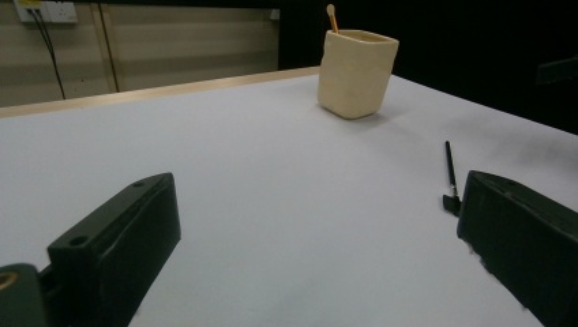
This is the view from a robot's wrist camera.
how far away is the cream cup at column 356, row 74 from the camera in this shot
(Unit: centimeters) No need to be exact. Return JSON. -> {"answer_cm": 39}
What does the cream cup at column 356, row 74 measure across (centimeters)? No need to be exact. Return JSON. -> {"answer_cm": 10}
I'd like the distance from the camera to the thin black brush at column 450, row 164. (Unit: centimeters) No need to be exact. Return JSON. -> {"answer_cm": 35}
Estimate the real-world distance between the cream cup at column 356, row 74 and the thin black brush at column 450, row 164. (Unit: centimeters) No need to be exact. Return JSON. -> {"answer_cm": 16}
